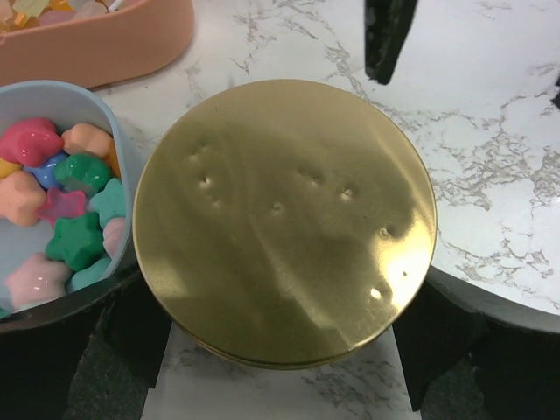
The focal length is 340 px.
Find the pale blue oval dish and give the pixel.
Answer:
[98,118]

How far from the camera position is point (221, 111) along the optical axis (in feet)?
0.325

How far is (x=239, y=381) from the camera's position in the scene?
136mm

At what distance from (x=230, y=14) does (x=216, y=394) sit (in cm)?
20.9

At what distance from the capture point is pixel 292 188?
91 millimetres

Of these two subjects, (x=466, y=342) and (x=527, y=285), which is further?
(x=527, y=285)

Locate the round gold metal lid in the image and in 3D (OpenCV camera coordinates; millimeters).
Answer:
(284, 222), at (0, 3, 88)

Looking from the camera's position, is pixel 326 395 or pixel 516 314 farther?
pixel 326 395

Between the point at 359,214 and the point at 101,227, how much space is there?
112mm

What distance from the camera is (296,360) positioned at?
0.077 meters

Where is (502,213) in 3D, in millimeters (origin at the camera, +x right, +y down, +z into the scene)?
(103, 1, 161)

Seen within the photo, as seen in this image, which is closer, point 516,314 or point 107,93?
point 516,314

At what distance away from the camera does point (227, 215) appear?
8.8cm

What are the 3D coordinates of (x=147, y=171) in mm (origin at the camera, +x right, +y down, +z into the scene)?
(-37, -11, 93)

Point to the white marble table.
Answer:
[490, 131]

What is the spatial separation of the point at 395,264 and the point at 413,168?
0.027 meters

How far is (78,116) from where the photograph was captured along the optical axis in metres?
0.151

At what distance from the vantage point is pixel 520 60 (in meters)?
0.196

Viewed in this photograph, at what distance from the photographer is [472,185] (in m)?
0.167

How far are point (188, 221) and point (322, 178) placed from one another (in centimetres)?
3.7
